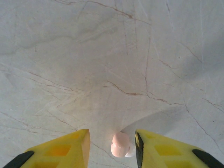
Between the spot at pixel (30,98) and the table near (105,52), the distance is 6.4 centimeters.
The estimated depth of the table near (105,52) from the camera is 9.1 centimeters.
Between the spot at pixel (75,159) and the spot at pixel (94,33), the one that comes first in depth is the spot at pixel (75,159).
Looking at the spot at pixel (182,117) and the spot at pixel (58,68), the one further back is the spot at pixel (182,117).
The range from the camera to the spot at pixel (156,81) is 10.3 centimeters.
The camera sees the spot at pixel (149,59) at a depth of 9.5 centimeters.
